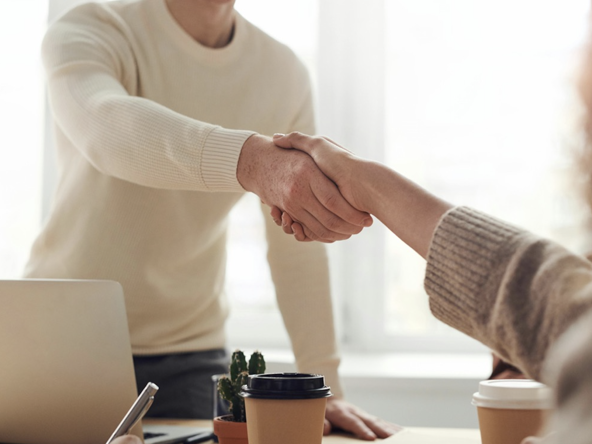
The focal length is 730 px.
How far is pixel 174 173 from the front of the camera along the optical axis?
1.30 m

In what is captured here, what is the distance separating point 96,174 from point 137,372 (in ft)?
1.43

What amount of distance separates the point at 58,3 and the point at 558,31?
5.61 ft

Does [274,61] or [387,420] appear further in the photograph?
[387,420]

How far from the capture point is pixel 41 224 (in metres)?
2.63

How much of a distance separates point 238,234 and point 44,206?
705 mm

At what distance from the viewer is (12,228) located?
2657 millimetres

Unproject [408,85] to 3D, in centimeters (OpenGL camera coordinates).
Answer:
(39, 47, -252)

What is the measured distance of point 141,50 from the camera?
163 centimetres

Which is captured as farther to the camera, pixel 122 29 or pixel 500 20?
pixel 500 20

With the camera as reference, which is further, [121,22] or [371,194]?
[121,22]

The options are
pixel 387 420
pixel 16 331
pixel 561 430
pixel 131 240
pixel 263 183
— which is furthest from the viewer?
pixel 387 420

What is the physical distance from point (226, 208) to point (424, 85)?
1.11 m

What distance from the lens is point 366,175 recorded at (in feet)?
3.70

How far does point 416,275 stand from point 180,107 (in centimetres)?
118

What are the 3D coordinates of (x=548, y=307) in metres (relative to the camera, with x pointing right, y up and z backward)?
(0.22, -0.07, -0.64)

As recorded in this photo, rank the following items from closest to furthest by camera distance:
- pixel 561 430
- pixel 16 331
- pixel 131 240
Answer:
pixel 561 430 < pixel 16 331 < pixel 131 240

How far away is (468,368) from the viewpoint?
90.3 inches

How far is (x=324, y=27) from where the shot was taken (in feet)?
8.37

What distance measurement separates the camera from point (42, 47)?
1.52 meters

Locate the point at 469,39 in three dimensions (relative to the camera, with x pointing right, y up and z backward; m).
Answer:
(0.59, 0.62, -2.46)

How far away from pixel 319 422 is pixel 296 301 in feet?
2.60

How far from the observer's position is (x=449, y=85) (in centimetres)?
248
